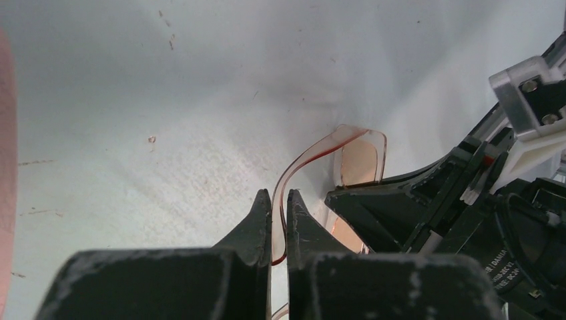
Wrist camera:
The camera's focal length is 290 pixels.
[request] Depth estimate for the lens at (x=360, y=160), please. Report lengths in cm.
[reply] approx. 27.6 cm
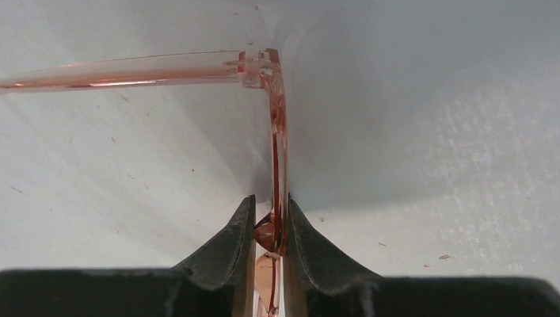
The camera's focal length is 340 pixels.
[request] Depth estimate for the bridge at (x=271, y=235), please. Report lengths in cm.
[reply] approx. 15.0 cm
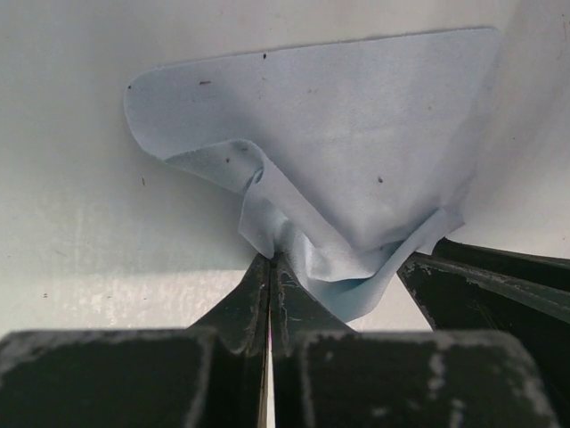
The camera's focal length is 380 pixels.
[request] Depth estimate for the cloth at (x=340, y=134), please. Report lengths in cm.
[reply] approx. 13.6 cm
